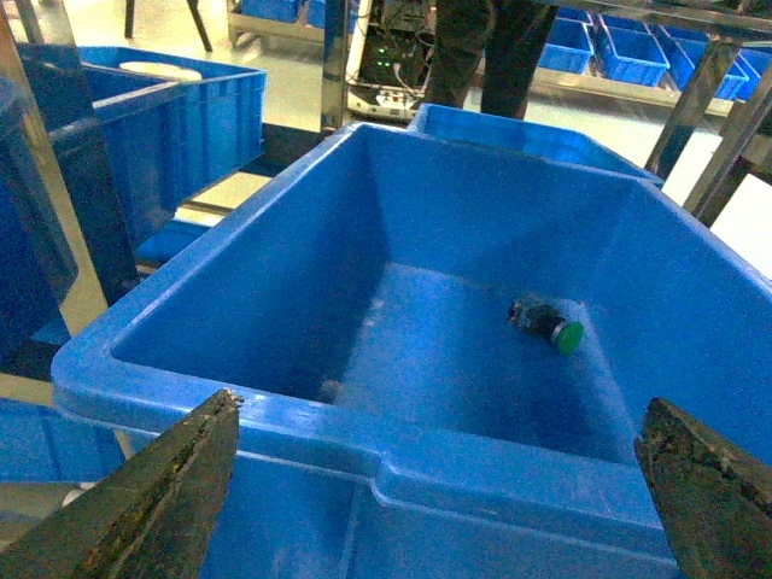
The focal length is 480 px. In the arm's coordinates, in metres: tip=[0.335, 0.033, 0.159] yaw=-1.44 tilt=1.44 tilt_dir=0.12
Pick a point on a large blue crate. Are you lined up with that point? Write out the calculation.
Large blue crate: pixel (363, 427)
Spot straight below the gripper: below the picture
Gap right in the picture ≈ -0.013 m
Gap up in the picture ≈ 0.032 m
Picture right, in the arm's axes = (cos(yaw), sin(yaw)) = (cos(-1.44), sin(-1.44)) = (0.130, -0.991)
Picture up, in the arm's axes = (-sin(yaw), cos(yaw)) = (0.991, 0.130)
Move = gap right × picture right + gap up × picture up = -0.013 × (0.130, -0.991) + 0.032 × (0.991, 0.130) = (0.030, 0.017) m
New position = tip + move = (0.335, 0.033) + (0.030, 0.017) = (0.365, 0.050) m
Distance to move = √(0.030² + 0.017²) = 0.034 m
Lined up (within 0.02 m)? 0.034 ≥ 0.02, so no
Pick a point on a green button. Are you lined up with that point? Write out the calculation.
Green button: pixel (551, 327)
Spot straight below the gripper: below the picture
Gap right in the picture ≈ 0.184 m
Gap up in the picture ≈ 0.324 m
Picture right, in the arm's axes = (cos(yaw), sin(yaw)) = (cos(-1.44), sin(-1.44)) = (0.130, -0.991)
Picture up, in the arm's axes = (-sin(yaw), cos(yaw)) = (0.991, 0.130)
Move = gap right × picture right + gap up × picture up = 0.184 × (0.130, -0.991) + 0.324 × (0.991, 0.130) = (0.345, -0.140) m
New position = tip + move = (0.335, 0.033) + (0.345, -0.140) = (0.680, -0.107) m
Distance to move = √(0.345² + (-0.140)²) = 0.372 m
Lined up (within 0.02 m)? 0.372 ≥ 0.02, so no
